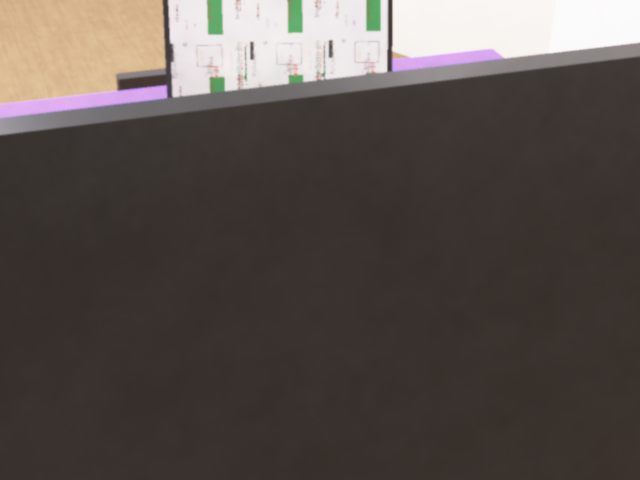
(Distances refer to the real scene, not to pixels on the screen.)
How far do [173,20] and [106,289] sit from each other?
1138 millimetres

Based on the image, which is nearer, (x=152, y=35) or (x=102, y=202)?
(x=102, y=202)

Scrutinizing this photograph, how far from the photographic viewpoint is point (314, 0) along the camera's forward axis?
1710 mm

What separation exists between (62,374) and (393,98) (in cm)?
24.6

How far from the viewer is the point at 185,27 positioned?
5.549ft

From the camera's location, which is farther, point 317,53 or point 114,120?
point 317,53

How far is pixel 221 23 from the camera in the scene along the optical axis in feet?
5.571

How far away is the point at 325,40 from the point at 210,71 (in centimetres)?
18.7

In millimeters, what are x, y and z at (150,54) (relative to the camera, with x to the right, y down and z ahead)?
(-643, -704, 4174)

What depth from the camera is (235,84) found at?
1726 millimetres

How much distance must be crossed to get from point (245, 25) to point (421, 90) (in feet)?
3.695

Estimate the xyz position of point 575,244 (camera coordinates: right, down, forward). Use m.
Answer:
(0.168, 0.003, 0.725)

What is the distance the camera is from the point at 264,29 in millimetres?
1711

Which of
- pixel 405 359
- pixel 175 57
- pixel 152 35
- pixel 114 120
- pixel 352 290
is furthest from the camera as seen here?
pixel 152 35

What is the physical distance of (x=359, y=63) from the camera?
5.734 ft

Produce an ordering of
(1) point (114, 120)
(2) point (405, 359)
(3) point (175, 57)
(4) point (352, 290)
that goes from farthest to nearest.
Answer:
(3) point (175, 57) → (2) point (405, 359) → (4) point (352, 290) → (1) point (114, 120)

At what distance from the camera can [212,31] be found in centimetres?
169.9

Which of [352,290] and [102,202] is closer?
[102,202]

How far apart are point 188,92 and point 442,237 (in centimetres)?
110.0

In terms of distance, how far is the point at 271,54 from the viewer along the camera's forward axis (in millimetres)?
1723

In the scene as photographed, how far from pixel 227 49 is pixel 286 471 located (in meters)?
1.079

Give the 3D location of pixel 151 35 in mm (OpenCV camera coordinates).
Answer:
(-665, -807, 4338)

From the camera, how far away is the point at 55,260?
59.2cm
